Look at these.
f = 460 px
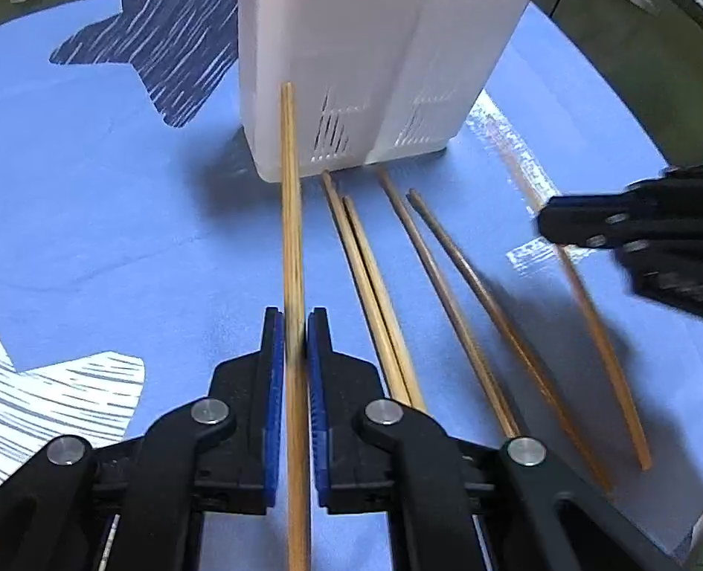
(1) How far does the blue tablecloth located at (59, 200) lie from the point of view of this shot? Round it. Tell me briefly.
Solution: Around 23 centimetres.
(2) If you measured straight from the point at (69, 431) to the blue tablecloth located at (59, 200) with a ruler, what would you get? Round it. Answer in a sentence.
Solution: It comes to 14 centimetres.
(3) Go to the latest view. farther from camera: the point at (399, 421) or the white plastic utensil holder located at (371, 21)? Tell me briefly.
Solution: The white plastic utensil holder located at (371, 21), by depth.
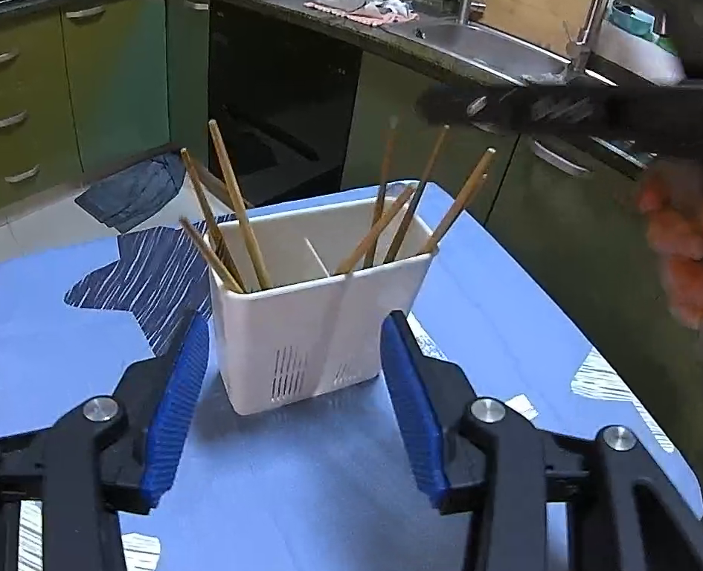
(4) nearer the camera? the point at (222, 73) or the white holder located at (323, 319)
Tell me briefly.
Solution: Going with the white holder located at (323, 319).
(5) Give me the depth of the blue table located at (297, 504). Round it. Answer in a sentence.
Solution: I'd say 31 centimetres.
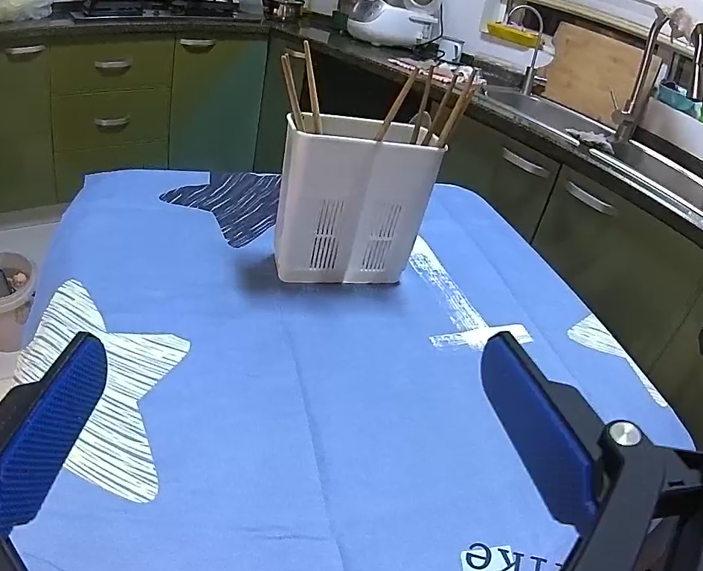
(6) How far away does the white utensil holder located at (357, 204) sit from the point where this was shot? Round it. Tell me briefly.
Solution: 41 centimetres.
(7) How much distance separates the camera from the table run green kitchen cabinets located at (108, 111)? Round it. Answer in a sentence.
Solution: I'd estimate 140 centimetres.
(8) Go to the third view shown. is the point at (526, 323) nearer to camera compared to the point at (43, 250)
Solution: Yep
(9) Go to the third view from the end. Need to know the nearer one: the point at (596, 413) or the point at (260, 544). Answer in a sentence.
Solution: The point at (260, 544) is closer to the camera.
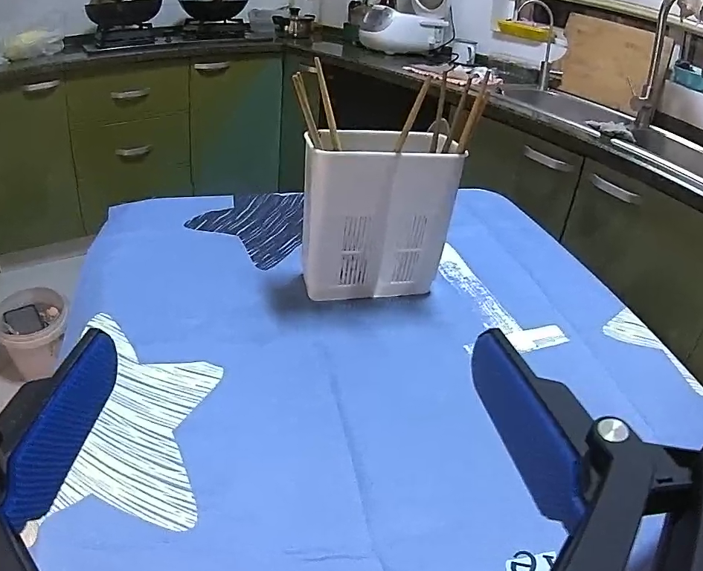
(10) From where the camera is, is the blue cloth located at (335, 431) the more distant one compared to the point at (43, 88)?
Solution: Nope
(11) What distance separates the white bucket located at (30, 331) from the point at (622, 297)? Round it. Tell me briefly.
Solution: roughly 148 centimetres
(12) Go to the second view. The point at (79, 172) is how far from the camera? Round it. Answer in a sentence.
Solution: The point at (79, 172) sits about 147 centimetres away.
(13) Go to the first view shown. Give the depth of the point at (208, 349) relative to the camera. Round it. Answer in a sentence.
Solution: I'd estimate 22 centimetres.
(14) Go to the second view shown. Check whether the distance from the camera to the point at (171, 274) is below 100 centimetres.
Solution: Yep
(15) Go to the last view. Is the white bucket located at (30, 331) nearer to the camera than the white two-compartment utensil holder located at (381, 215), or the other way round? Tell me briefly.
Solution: Should be the white two-compartment utensil holder.
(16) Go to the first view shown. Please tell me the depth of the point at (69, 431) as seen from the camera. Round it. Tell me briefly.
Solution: About 19 centimetres from the camera.
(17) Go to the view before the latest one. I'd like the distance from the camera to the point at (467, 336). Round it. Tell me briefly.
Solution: Depth: 45 centimetres.
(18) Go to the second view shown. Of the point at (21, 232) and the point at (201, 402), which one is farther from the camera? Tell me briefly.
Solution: Probably the point at (21, 232).
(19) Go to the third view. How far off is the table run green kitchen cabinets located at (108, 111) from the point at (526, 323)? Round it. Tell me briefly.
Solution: Straight line: 156 centimetres.
